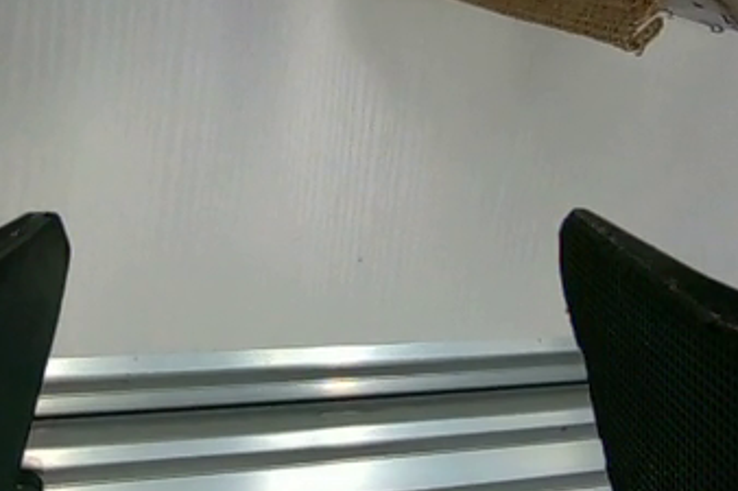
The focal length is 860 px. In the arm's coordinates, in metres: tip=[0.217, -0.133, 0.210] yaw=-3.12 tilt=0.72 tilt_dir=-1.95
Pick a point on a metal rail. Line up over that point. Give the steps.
Metal rail: at (311, 406)
Where the gripper would land: (145, 70)
Gap right in the image ~ 0.071 m
Gap up in the image ~ -0.163 m
Image right, in the arm's axes = (cos(yaw), sin(yaw)) = (cos(-3.12), sin(-3.12)) = (-1.000, -0.022)
Image up, in the arm's axes = (-sin(yaw), cos(yaw)) = (0.022, -1.000)
Move = gap right * image right + gap up * image up = 0.071 * (-1.000, -0.022) + (-0.163) * (0.022, -1.000) = (-0.075, 0.161) m
Target = tip + move = (0.217, -0.133) + (-0.075, 0.161) = (0.142, 0.028) m
Distance to move = sqrt((-0.075)**2 + 0.161**2) = 0.178 m
Already lined up (within 0.02 m)? 0.178 >= 0.02, so no
